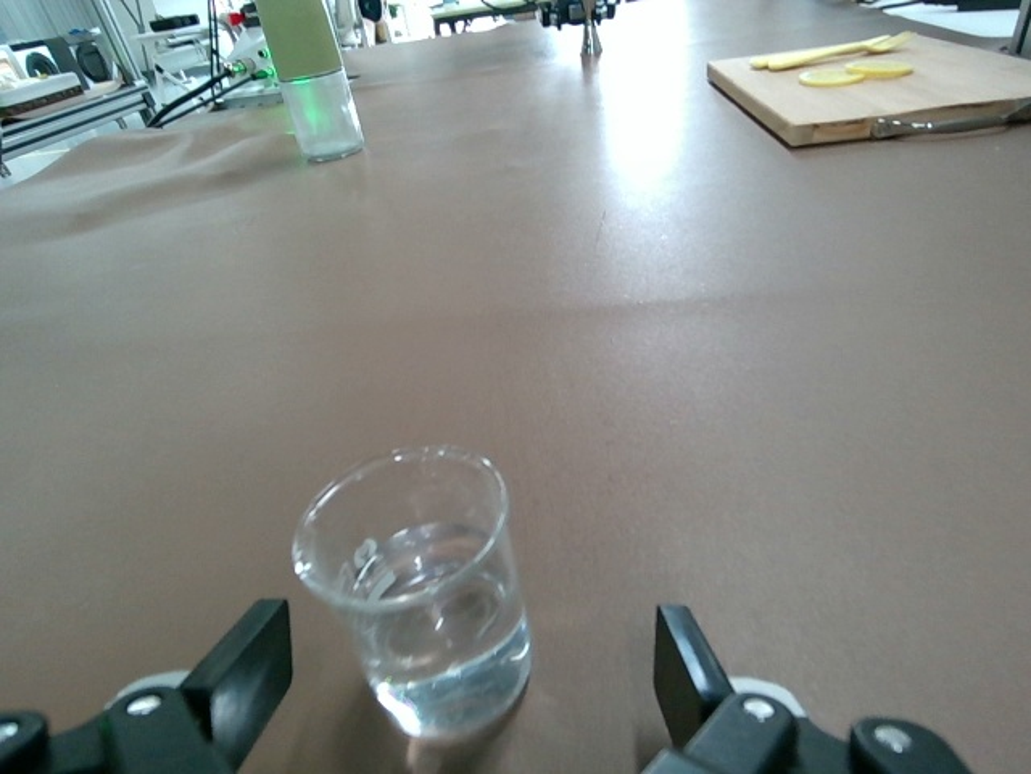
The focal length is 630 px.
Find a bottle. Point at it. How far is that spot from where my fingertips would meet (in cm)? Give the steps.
Where the fingertips would meet: at (478, 617), depth ≈ 16.4 cm
Bottle: at (298, 31), depth ≈ 61.6 cm
Forward = object depth - fingertip depth = 61.6 - 16.4 = 45.2 cm
Right of the fingertips ≈ -21.0 cm
Down from the fingertips ≈ -41.7 cm
Total distance = √(forward² + right² + down²) = √(45.2² + (-21.0)² + (-41.7)²) = 65.0 cm
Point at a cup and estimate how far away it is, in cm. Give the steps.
Location: (403, 547)
Opposite edges: (359, 463), (513, 702)
Apparent size = √((513 - 359)² + (702 - 463)²) = 284 px
Physical size ≈ 7.3 cm
Distance = focal length × physical size / apparent size = 630 × 7.3 / 284 = 16.2 cm
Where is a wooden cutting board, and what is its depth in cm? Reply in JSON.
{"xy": [957, 81], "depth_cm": 52.9}
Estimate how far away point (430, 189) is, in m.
0.542
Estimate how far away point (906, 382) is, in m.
0.242
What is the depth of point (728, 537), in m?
0.194
